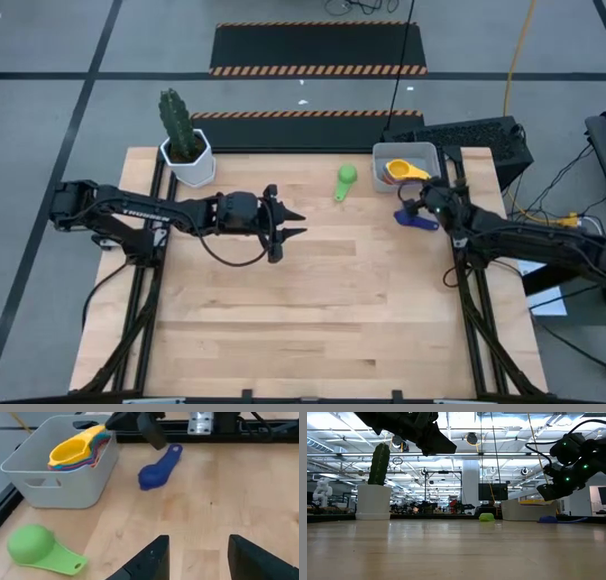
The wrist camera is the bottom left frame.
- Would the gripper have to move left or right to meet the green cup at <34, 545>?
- Left
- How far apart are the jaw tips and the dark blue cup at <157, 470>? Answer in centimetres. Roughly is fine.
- ~35 centimeters
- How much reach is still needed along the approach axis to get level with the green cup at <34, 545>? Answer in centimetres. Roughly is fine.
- ~21 centimeters
